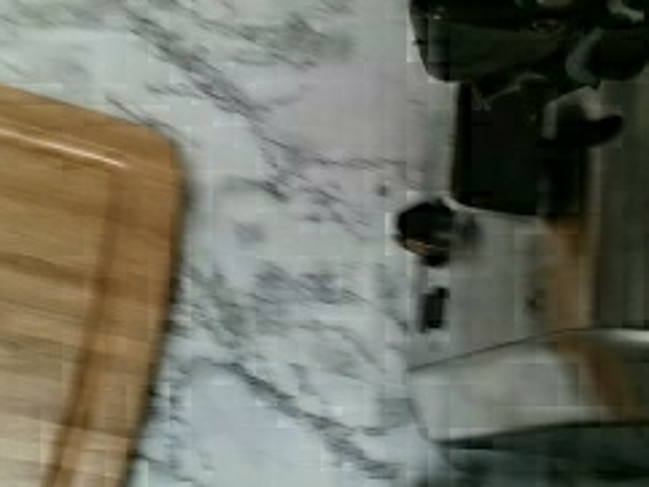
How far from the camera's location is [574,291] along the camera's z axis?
215 millimetres

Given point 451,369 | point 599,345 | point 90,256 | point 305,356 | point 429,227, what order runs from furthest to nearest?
point 305,356 → point 90,256 → point 429,227 → point 451,369 → point 599,345

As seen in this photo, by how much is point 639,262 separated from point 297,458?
18.7 cm

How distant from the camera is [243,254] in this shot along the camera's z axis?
0.36 meters

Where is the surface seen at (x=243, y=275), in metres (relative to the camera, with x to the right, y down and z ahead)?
(-0.035, 0.014, 0.360)

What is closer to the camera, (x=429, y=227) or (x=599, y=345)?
(x=599, y=345)

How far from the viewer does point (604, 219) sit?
213 mm

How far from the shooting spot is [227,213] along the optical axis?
1.198 feet

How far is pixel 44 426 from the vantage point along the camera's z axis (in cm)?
31.6

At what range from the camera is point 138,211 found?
34.2cm

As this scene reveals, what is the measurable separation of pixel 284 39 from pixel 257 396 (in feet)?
0.54

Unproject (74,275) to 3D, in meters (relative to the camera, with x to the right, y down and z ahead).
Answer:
(-0.098, 0.013, 0.332)

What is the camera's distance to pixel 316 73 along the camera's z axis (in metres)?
0.39

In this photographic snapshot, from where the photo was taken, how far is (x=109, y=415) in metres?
0.32

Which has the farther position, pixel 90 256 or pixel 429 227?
pixel 90 256

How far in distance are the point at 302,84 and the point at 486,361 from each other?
0.18 m

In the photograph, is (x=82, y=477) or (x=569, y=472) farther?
(x=569, y=472)

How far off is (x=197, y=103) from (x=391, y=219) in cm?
10.1

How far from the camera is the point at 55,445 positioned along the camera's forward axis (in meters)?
0.32

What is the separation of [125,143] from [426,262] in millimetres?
134

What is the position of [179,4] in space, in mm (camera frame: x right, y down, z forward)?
(-67, -110, 387)

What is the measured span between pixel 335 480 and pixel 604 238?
0.18 m

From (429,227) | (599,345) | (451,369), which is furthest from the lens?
(429,227)
